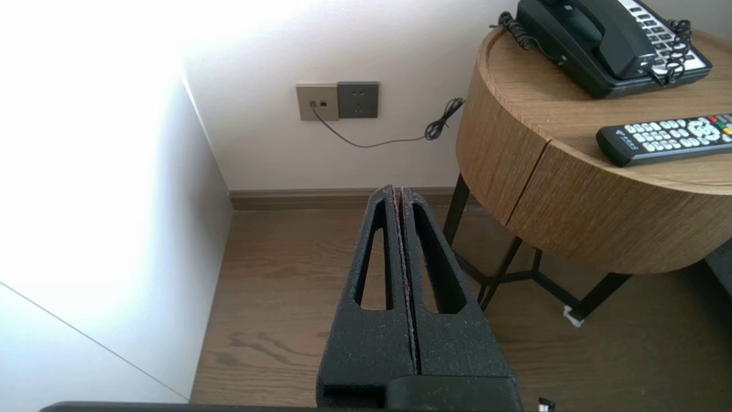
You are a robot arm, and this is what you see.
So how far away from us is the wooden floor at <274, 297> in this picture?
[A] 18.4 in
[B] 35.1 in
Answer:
B
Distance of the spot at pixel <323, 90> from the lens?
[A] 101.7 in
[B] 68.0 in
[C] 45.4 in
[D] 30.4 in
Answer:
D
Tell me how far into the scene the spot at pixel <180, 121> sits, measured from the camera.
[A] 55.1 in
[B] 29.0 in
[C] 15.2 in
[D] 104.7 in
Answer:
B
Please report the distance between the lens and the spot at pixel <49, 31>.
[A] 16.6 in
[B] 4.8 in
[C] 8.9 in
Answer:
A
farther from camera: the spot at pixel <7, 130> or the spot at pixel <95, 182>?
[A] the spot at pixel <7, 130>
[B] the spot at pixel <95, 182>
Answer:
B
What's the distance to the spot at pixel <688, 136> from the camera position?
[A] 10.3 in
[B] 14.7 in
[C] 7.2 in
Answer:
B
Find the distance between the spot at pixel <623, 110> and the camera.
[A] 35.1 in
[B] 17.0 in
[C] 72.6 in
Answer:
B
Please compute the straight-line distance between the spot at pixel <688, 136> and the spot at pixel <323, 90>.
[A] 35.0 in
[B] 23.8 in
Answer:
B
